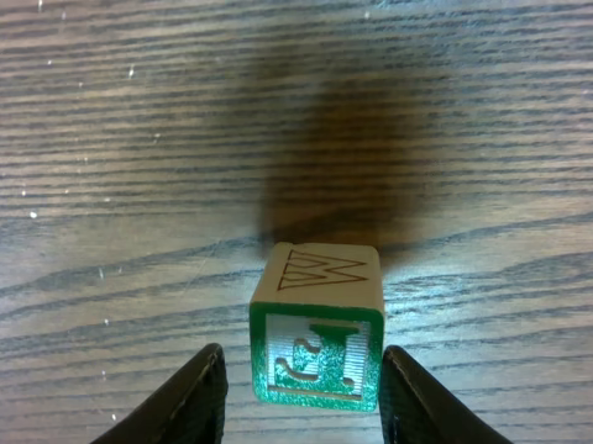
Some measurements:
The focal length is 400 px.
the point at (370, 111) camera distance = 9.8 cm
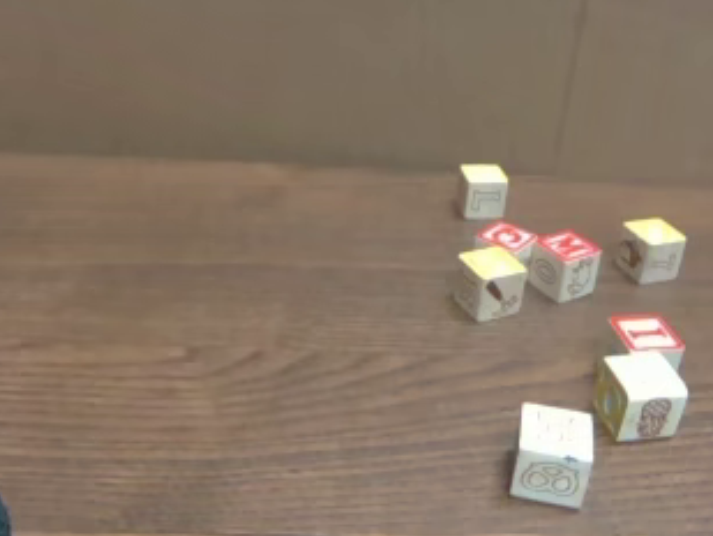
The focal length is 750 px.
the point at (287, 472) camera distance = 32.6 cm
